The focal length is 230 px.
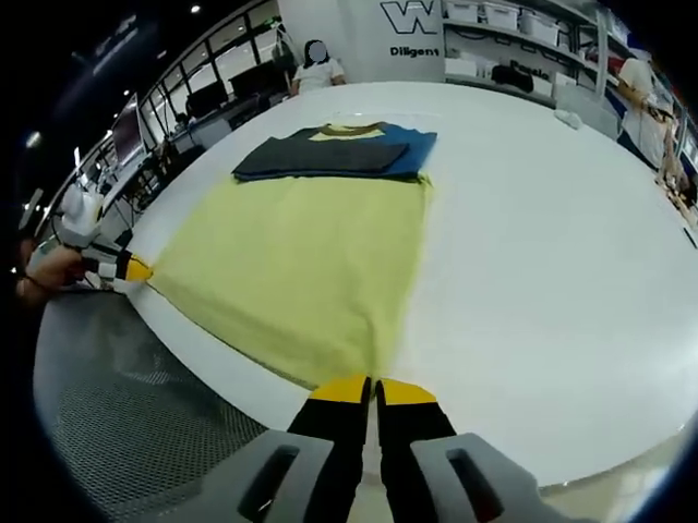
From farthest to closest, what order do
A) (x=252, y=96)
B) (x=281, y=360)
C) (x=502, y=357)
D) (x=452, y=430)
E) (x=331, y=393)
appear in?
(x=252, y=96)
(x=281, y=360)
(x=502, y=357)
(x=331, y=393)
(x=452, y=430)

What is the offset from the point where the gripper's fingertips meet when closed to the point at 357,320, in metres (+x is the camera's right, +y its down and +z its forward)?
(-0.015, -0.024, 0.024)

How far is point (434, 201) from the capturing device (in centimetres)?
22.0

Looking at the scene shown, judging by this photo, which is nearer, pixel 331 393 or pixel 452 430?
pixel 452 430

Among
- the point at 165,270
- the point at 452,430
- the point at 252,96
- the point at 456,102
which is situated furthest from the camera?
the point at 252,96

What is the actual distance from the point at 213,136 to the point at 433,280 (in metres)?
2.505

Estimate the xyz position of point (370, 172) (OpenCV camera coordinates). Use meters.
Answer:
(0.010, -0.124, 0.262)

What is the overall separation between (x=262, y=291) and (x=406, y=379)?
0.132 m

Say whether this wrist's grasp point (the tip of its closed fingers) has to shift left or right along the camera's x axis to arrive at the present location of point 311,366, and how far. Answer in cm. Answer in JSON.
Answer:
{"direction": "left", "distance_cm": 4.5}

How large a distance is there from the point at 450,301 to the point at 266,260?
0.162 meters

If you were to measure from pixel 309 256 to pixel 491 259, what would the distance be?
0.155 m

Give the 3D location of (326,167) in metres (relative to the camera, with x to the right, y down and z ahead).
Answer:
(-0.047, -0.143, 0.281)

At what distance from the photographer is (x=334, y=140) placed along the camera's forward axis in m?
0.338

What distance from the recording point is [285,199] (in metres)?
0.257

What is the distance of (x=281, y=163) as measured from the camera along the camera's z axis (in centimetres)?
31.0

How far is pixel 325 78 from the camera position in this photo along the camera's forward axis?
1.564 meters

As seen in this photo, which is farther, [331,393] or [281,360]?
[281,360]

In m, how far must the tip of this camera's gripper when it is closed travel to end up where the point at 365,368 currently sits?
0.010

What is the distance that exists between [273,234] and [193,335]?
0.428 feet

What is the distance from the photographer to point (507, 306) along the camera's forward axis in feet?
0.477

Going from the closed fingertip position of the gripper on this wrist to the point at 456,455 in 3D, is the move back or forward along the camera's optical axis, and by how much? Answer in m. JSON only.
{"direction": "back", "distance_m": 0.078}

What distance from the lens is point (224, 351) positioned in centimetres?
15.9

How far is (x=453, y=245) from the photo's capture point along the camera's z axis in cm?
18.4

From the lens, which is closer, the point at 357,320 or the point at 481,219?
the point at 357,320

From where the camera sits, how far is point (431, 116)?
1.284 feet

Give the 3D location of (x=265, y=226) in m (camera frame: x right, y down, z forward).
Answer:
(-0.106, -0.053, 0.233)

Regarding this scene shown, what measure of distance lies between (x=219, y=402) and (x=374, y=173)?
0.283 meters
